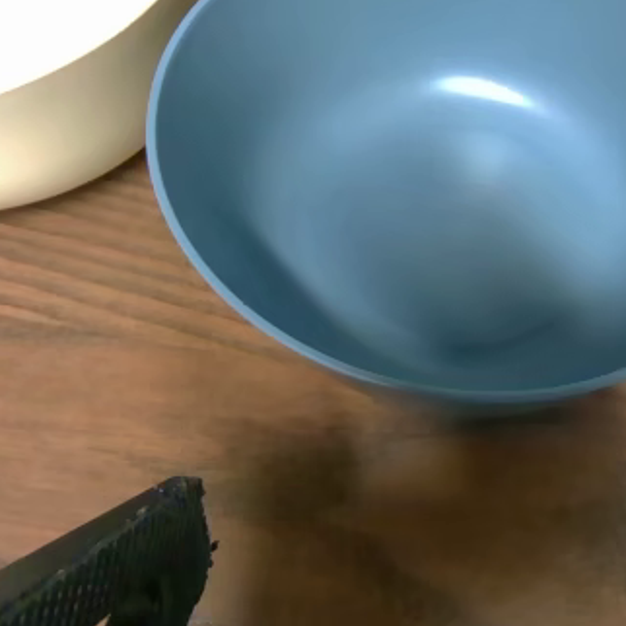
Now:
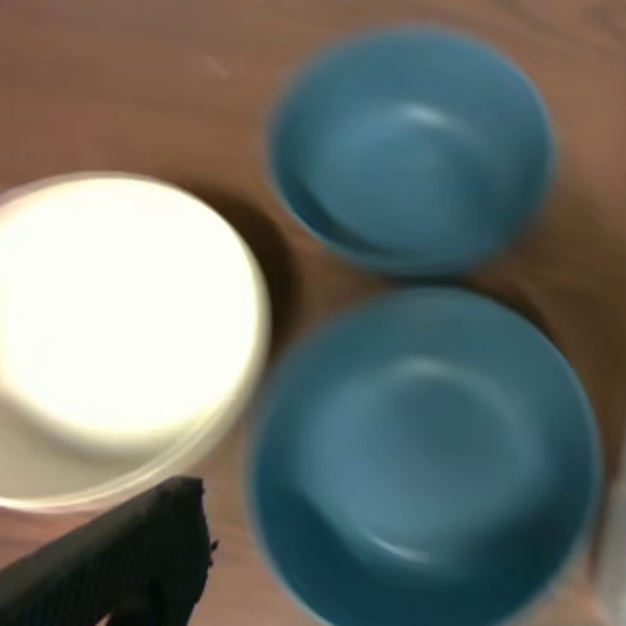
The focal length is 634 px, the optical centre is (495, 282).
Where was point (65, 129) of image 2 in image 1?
out of view
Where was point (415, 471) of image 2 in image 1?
[453, 228]
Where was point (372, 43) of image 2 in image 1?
out of view
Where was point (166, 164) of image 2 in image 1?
out of view
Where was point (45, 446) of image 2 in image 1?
out of view
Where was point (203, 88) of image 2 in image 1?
out of view
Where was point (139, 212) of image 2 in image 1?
out of view
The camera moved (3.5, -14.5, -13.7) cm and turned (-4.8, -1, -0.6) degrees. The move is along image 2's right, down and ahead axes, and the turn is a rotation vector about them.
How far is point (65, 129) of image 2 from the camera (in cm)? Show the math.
Match in image 1: out of view, so can't triangulate
Depth ≈ 41.9 cm
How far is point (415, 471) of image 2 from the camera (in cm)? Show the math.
Match in image 1: (453, 228)
Lens distortion: small
With the camera's turn undone = (453, 228) rotated by (4.8, 1, 0.6) degrees = (465, 174)
Disparity in y = 174 − 471 = -297 px
Pixels from centre = 174 − 282 = -108 px
Depth = (focal length × move down − pixels from centre × move ahead) ÷ disparity = (634 × (-14.5) − (-108) × (-13.7)) ÷ (-297) = (-9193 − 1479.6) ÷ (-297) = -10672.6 ÷ (-297) = 35.9 cm
